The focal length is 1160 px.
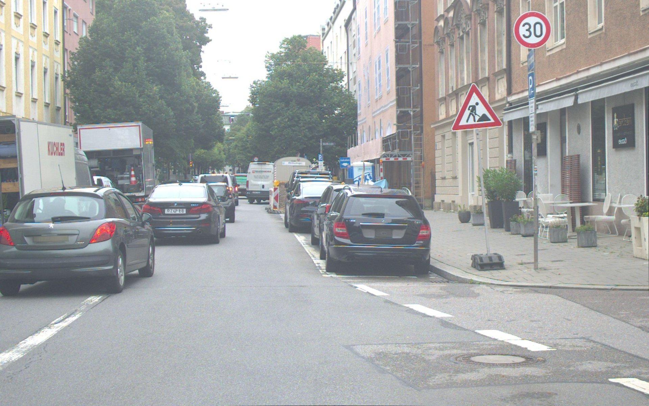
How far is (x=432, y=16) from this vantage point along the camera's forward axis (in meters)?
54.4

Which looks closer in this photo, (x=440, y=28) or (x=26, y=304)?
(x=26, y=304)

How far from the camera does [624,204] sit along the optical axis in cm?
2597

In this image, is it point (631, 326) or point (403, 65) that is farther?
point (403, 65)

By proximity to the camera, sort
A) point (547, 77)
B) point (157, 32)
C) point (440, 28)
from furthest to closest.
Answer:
point (157, 32) → point (440, 28) → point (547, 77)

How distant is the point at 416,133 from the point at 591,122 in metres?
27.6

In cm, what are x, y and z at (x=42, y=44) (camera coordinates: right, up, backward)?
(-1431, 784, -5922)

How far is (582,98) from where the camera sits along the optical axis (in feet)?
91.7

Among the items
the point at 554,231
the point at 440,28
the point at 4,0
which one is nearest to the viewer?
the point at 554,231

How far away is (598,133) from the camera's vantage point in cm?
2786

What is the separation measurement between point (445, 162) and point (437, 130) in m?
1.57

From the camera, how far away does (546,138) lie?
108 feet

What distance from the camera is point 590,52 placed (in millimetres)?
28325

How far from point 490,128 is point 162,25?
48173 millimetres

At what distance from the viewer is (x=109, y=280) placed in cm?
1577

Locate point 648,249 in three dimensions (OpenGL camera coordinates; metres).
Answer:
(5.41, -0.83, -19.19)

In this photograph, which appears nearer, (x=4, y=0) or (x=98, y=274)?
(x=98, y=274)

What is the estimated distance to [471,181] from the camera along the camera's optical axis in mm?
44942

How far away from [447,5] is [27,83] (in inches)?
828

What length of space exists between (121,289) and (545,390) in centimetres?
836

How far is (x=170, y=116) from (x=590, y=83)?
3747cm

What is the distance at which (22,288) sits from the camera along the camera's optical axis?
15907 mm

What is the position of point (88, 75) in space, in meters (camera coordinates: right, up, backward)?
(-12.94, 6.77, -63.99)
